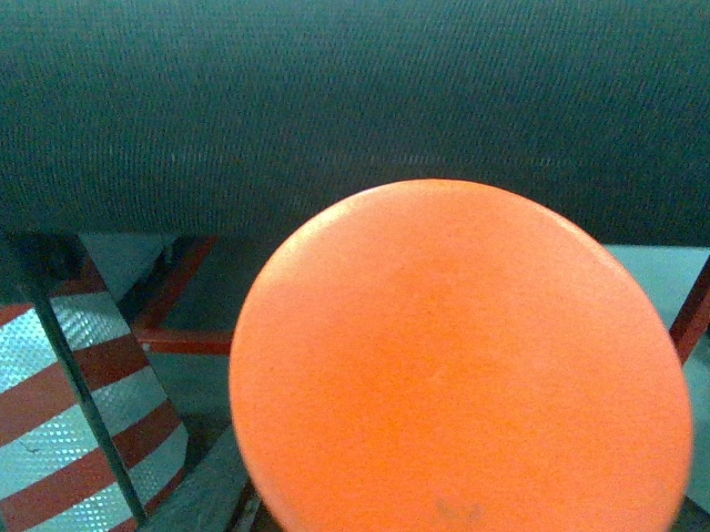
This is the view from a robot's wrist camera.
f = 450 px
Prompt: Of the spot at pixel column 24, row 365 and the spot at pixel column 154, row 484, which lies nearer to the camera? Format: JSON
Response: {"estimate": "spot at pixel column 24, row 365"}

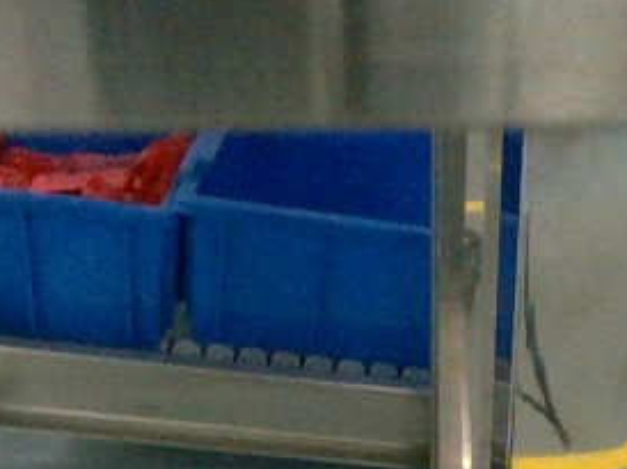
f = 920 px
Prompt: Of the spot at pixel column 618, row 378 and the spot at pixel column 33, row 412, which lies nearer to the camera? Format: JSON
Response: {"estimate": "spot at pixel column 618, row 378"}

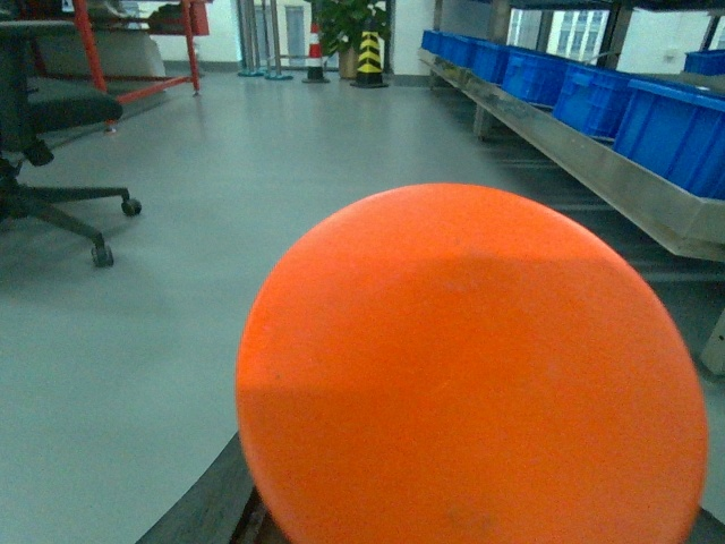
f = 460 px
Prompt: Of the spot at pixel column 313, row 303 and the spot at pixel column 479, row 51, which lies nearer to the camera? Format: JSON
Response: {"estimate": "spot at pixel column 313, row 303"}

